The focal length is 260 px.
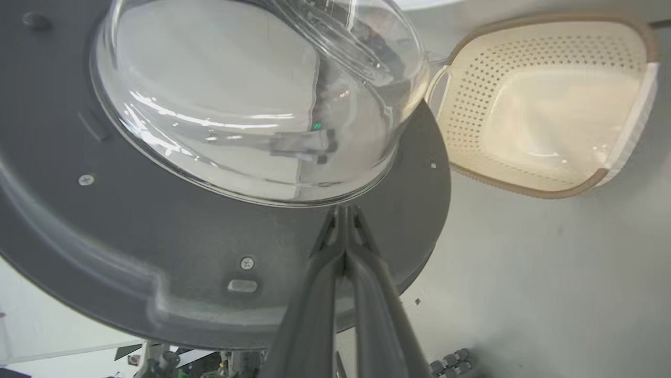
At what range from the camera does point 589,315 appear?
1.132 ft

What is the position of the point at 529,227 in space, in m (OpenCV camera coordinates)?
(0.330, 0.066, 0.434)

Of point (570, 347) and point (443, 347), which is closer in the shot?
point (570, 347)

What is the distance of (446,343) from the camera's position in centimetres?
52.6

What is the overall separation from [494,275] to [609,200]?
0.211 m

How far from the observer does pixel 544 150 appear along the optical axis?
42.7 cm

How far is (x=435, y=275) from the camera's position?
0.582 m

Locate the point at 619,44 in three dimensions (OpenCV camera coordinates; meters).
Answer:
(0.323, -0.164, 0.273)

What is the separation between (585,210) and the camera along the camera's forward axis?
0.368 m

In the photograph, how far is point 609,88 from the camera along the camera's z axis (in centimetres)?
34.5

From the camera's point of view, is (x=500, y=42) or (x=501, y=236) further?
(x=501, y=236)

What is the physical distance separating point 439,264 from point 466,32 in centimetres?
45.6

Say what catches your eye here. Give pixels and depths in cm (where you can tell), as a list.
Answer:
- glass bowl (251, 95)
- basket (545, 104): 42.8 cm

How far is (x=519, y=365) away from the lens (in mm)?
408

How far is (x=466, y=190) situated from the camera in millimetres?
551

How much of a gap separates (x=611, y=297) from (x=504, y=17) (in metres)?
0.401

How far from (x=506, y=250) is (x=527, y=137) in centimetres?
20.5

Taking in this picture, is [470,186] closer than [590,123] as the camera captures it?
No
